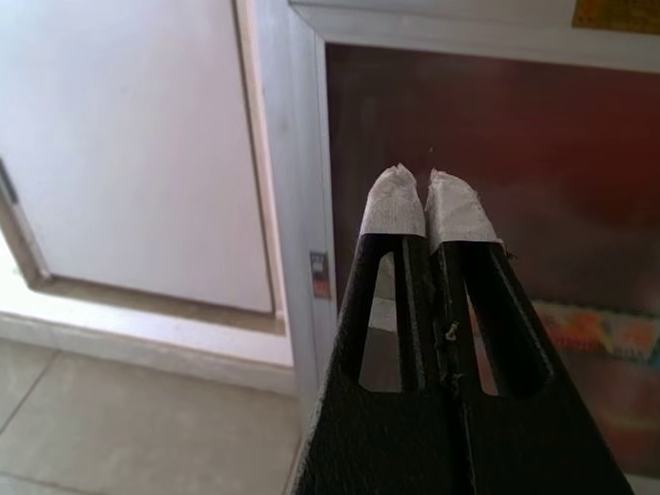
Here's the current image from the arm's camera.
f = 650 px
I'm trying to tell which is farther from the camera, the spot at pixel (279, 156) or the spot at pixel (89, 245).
spot at pixel (89, 245)
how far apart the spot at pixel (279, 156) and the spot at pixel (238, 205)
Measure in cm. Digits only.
37.7
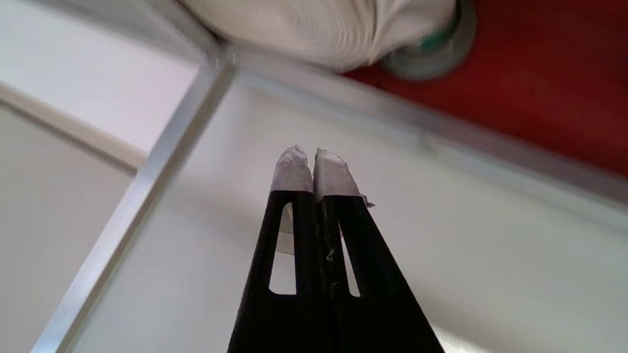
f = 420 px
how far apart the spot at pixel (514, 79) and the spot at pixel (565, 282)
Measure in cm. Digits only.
19.8
